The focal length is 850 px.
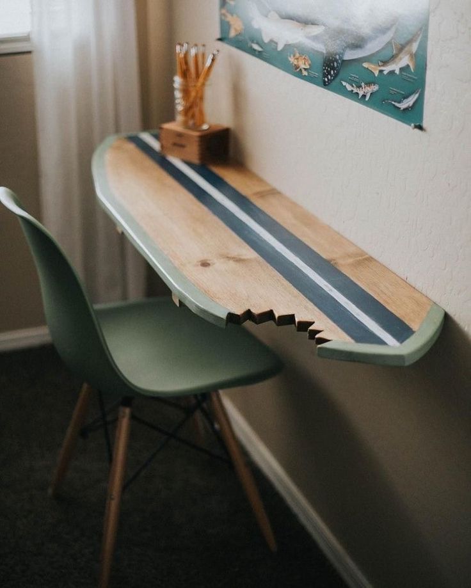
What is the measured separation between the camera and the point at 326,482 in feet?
7.05

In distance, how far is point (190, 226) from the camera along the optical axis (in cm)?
196

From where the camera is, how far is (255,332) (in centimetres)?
244

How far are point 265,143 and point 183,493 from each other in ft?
3.23

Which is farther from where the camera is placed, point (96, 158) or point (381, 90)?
point (96, 158)

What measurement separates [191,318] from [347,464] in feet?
1.80

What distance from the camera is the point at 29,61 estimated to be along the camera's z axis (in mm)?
2701

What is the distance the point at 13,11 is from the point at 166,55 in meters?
0.50

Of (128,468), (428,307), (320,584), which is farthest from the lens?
(128,468)

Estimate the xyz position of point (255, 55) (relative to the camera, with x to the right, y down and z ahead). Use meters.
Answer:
(0.05, -0.61, 2.16)

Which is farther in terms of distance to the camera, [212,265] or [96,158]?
[96,158]

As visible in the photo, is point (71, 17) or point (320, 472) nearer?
point (320, 472)

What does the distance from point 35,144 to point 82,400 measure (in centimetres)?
103

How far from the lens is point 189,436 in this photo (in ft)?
8.57

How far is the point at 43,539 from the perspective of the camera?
2180 millimetres

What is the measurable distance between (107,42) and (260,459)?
4.50 feet

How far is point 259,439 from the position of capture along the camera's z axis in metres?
2.49

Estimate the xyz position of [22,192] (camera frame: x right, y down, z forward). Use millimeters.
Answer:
(-720, -344, 2871)

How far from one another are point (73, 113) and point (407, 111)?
1419mm

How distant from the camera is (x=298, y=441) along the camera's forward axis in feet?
7.38

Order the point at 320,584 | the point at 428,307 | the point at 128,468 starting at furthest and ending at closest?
1. the point at 128,468
2. the point at 320,584
3. the point at 428,307

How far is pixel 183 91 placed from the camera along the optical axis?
236 centimetres

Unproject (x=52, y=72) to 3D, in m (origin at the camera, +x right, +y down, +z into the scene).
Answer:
(-0.57, -0.69, 2.63)
